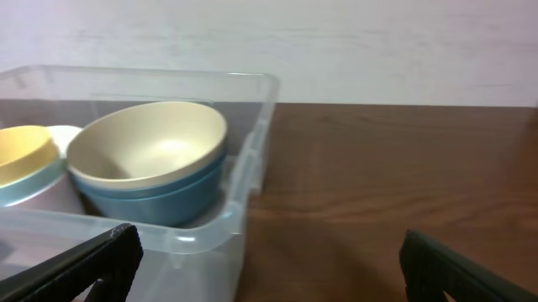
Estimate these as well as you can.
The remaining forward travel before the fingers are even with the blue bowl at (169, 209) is 6 in.
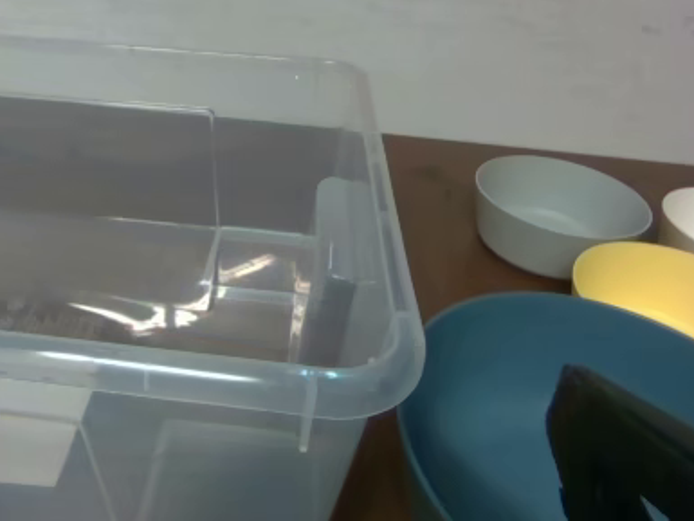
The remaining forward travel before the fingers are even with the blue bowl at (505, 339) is 7 in.
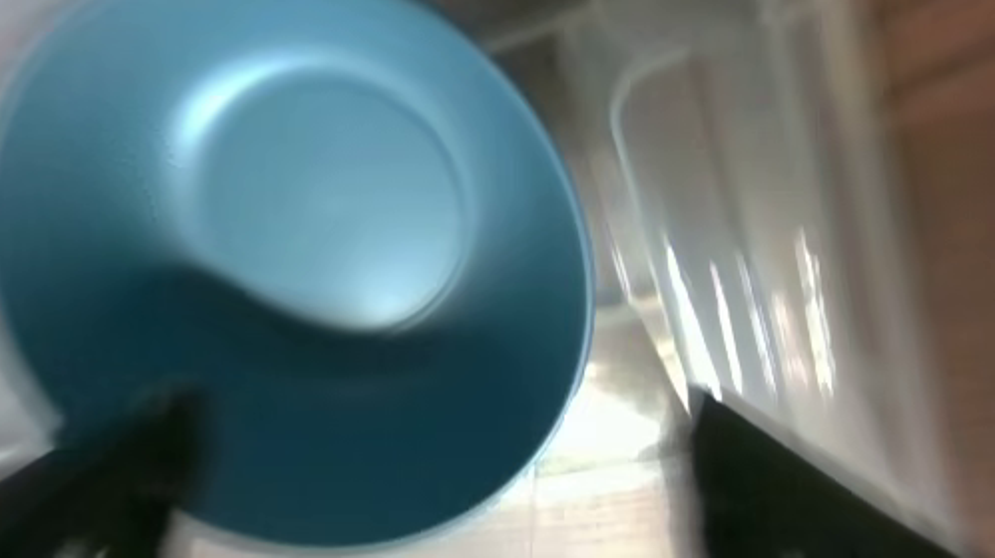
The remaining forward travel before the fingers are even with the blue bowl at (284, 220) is 5 in.
